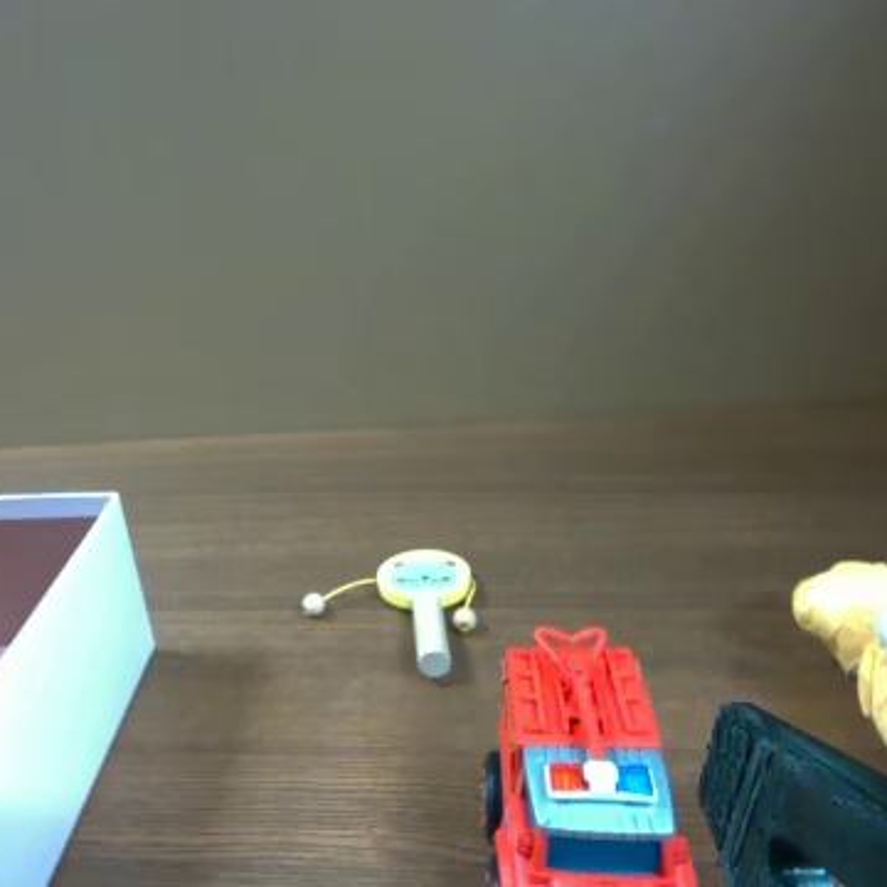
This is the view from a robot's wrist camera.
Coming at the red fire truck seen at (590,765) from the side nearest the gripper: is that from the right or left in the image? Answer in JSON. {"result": "left"}
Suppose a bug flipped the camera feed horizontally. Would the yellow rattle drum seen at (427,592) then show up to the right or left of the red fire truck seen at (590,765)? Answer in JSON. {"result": "right"}
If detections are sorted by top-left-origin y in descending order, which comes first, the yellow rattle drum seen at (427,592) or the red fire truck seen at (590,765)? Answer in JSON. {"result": "the red fire truck"}
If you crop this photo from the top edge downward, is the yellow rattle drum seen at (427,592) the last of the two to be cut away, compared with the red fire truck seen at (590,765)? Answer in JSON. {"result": "no"}
